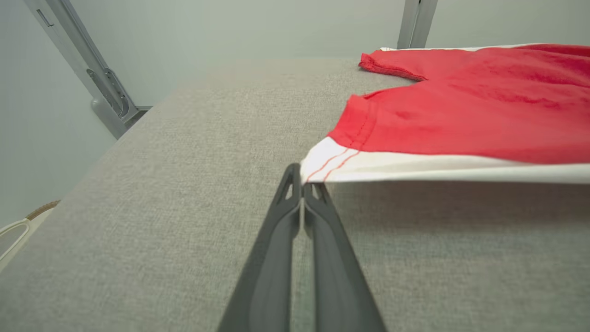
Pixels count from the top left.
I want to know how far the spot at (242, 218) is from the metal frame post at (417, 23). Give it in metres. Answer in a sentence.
The Euclidean distance from the spot at (242, 218) to the metal frame post at (417, 23) measures 0.649 m.
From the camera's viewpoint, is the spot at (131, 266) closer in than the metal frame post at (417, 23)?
yes
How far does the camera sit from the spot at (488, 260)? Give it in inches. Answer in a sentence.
Seen from the camera, the spot at (488, 260) lies at a depth of 4.7 in.
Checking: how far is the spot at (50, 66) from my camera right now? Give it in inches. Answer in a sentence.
The z-distance from the camera to the spot at (50, 66) is 18.8 in.
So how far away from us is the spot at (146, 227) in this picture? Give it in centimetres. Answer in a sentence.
The distance between the lens and the spot at (146, 227) is 16.0 cm.
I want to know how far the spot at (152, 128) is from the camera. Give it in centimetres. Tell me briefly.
The spot at (152, 128) sits 25.9 cm from the camera.
